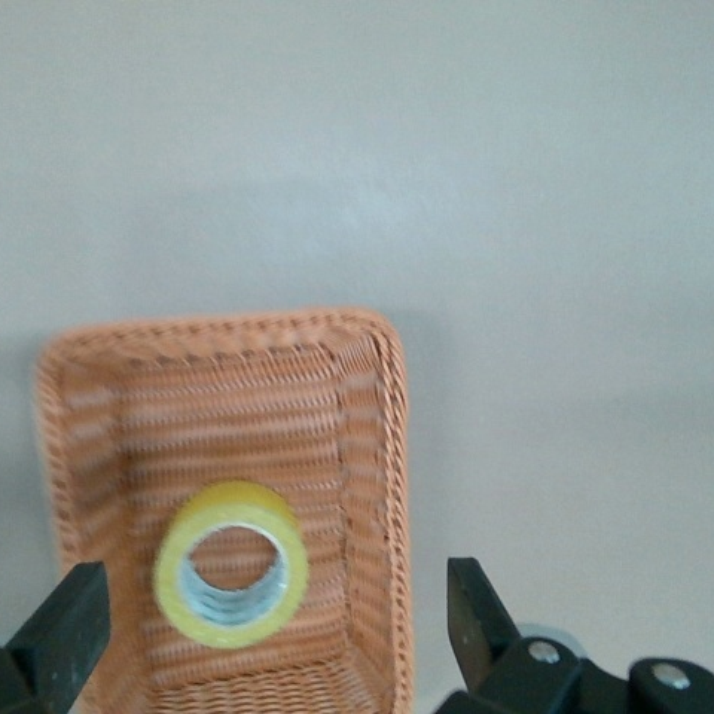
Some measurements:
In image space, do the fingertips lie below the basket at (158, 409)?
Yes.
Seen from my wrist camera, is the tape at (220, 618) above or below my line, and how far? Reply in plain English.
Shift 16.4 cm down to line up.
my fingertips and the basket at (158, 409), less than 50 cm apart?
Yes
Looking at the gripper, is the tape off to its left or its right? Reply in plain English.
Left, as far as I can tell.
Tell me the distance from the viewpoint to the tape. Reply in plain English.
Estimated at 42.9 cm.
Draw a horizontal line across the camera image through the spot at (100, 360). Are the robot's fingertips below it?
Yes.
